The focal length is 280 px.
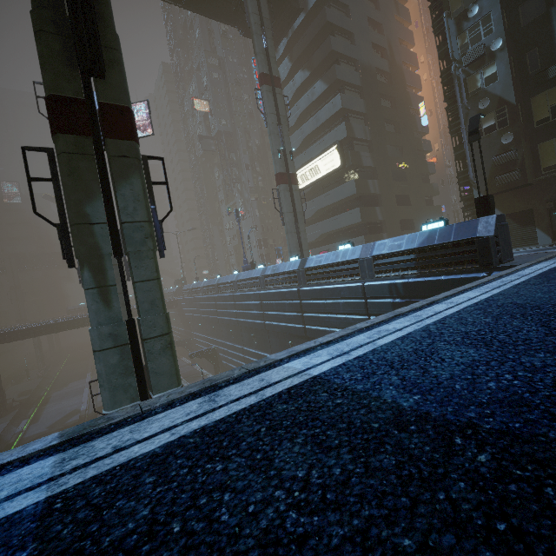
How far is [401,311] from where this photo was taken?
5480 millimetres

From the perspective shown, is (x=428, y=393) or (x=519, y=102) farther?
(x=519, y=102)

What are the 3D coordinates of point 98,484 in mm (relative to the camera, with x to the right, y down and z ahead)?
(-1190, 1368, 1844)

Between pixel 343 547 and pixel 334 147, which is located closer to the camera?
pixel 343 547

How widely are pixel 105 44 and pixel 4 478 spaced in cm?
1122

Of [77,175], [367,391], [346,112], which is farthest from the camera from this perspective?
[346,112]

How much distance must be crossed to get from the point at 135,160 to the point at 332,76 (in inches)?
1139

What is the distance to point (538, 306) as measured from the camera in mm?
4242

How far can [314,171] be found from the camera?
108 feet

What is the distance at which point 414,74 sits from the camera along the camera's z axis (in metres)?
37.2

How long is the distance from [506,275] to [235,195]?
5762 cm

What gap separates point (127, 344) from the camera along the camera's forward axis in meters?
8.17

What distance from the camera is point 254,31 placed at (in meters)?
24.8

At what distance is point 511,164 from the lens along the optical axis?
59.2 ft

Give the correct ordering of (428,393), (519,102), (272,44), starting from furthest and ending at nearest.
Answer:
(272,44) → (519,102) → (428,393)

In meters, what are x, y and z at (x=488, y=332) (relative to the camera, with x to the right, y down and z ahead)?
(2.63, 0.68, 3.47)

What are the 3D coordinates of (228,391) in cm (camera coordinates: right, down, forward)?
(-55, 124, 305)

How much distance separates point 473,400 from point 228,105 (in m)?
63.2

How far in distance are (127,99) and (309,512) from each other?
11.1 meters

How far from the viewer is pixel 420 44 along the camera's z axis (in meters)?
46.9

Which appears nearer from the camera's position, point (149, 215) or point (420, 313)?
point (420, 313)

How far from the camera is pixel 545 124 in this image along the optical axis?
1753 cm

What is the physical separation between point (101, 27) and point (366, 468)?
1259cm
